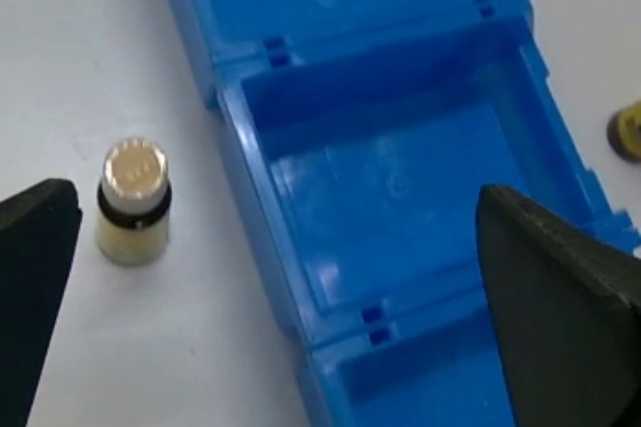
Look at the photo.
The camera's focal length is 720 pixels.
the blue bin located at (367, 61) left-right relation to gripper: Right.
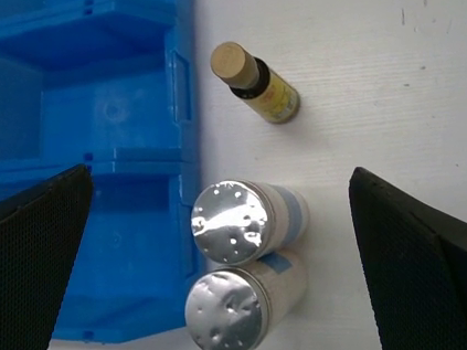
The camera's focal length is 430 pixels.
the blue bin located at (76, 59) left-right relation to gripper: Left.
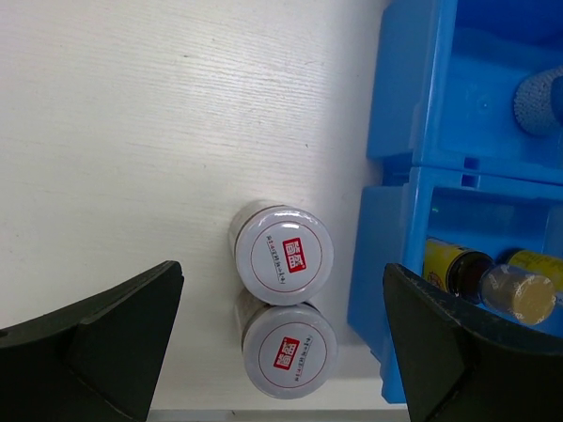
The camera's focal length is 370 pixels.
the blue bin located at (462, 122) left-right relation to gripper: Right.
